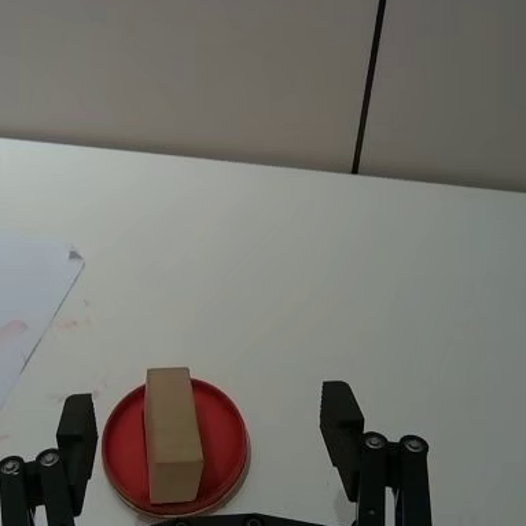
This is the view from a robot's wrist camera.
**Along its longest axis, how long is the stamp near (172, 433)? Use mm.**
55

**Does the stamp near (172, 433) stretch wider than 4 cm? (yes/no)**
No

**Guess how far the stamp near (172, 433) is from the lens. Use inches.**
8.4

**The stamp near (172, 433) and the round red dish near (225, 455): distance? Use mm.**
42

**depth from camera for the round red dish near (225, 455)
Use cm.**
24.3

